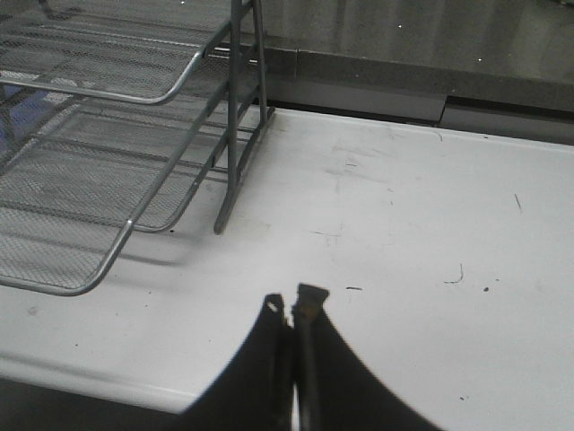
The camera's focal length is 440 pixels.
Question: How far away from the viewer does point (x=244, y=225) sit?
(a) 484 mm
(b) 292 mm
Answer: a

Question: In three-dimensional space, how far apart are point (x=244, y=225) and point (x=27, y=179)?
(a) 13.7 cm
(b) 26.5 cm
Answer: b

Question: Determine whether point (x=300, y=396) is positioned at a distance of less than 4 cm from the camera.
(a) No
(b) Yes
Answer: a

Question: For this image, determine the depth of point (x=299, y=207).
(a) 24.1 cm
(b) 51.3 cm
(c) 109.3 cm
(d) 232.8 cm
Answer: b

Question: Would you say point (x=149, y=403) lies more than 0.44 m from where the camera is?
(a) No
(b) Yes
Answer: a

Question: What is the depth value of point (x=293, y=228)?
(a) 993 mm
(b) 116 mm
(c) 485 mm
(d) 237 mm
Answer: c

